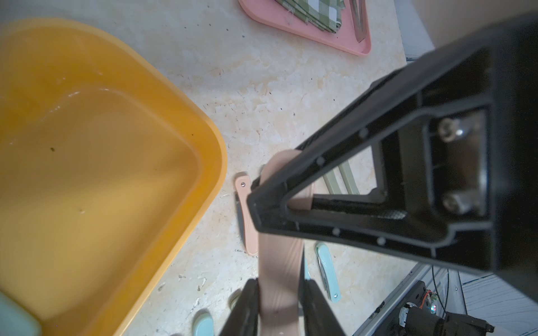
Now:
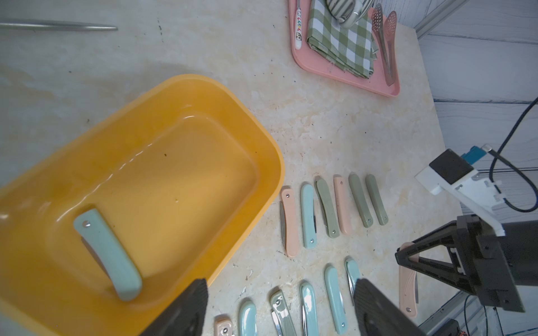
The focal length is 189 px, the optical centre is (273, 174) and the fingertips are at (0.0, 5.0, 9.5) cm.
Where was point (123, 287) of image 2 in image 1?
out of view
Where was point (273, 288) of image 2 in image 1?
[234, 292]
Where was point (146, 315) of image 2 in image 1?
out of view
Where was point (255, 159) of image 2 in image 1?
[194, 144]
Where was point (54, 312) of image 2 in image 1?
out of view
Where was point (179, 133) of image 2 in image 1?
[73, 116]
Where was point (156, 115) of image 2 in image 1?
[15, 91]
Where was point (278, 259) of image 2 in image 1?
[237, 260]
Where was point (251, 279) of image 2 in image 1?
[205, 288]
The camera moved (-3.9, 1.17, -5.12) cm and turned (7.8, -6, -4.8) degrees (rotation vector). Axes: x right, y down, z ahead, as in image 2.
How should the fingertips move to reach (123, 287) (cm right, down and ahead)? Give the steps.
Match in image 1: out of view, so can't triangulate
Estimated depth: about 19.4 cm
Right of the camera: about -15.5 cm
Down from the camera: about 10.9 cm
From the fingertips = (right, down, depth) - fingertips = (-15.5, 10.9, 19.4) - (0.0, 5.0, 9.5) = (-15.5, 5.9, 9.9) cm
If I closed now, would that point be between the fingertips? no
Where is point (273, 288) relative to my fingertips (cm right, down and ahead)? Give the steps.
Match in image 1: (234, 292)
Lens distortion: small
Corrected for the turn = (234, 292) rotated by (-7.8, 6, 4.8) degrees = (240, 325)
Disparity in y = 325 - 288 = 37 px
Pixels from centre = 325 - 174 = 151 px
Depth = (focal length * move down - pixels from centre * move ahead) / disparity = (189 * 1.17 - 151 * (-5.12)) / 37 = (221.13 - (-773.12)) / 37 = 994.25 / 37 = 26.9 cm
Right of the camera: about 0.0 cm
Down from the camera: about 15.2 cm
From the fingertips = (right, down, depth) - fingertips = (0.0, 15.2, 26.9) - (0.0, 5.0, 9.5) = (0.0, 10.2, 17.4) cm
If I closed now, would that point be between the fingertips? no
